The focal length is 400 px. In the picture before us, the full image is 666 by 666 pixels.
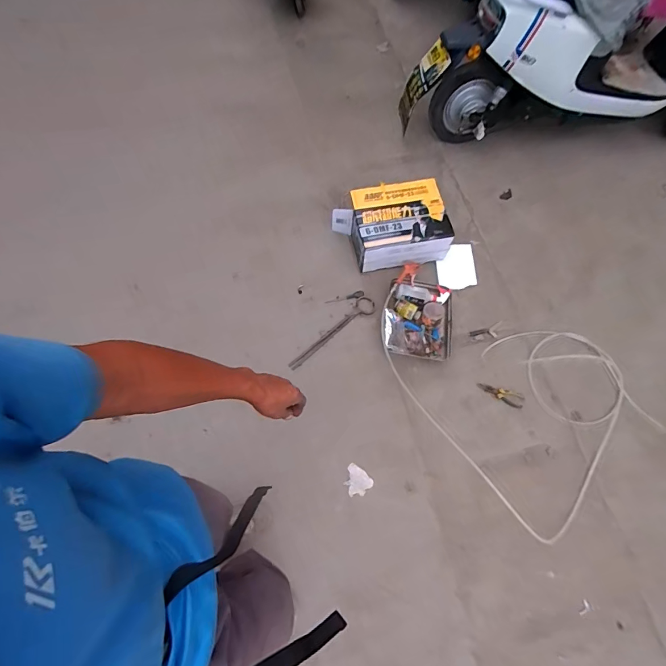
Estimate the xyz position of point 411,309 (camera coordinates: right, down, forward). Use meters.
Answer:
(0.326, -0.095, 1.645)

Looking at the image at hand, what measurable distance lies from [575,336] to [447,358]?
55.5 cm

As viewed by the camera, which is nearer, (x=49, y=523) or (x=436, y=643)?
(x=49, y=523)

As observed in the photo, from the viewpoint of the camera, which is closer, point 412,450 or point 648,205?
point 412,450

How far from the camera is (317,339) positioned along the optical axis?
5.347 feet

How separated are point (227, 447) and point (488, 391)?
3.379ft

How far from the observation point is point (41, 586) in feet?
0.751

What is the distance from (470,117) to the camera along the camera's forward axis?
75.54 inches

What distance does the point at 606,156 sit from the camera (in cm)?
196.2

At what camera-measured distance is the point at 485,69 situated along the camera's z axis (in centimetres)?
173.5

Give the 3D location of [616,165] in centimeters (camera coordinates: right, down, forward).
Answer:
(140.2, -82.9, 196.7)

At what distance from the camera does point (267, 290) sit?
1.702 meters

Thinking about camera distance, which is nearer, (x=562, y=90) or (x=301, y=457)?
(x=301, y=457)

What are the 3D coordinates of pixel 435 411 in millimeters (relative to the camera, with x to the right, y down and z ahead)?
(394, 302, 1525)

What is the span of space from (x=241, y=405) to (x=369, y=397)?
1.603 ft

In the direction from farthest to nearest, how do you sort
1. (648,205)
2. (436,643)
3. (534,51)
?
(648,205) → (534,51) → (436,643)

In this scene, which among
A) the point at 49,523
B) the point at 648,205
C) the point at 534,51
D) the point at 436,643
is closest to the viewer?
the point at 49,523

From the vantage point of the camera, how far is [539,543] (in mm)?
1342

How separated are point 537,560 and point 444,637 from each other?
398 mm

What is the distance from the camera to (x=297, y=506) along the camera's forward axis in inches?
54.70

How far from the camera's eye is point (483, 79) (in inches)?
69.96

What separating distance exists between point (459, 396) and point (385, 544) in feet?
1.998

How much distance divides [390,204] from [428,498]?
1.179 metres
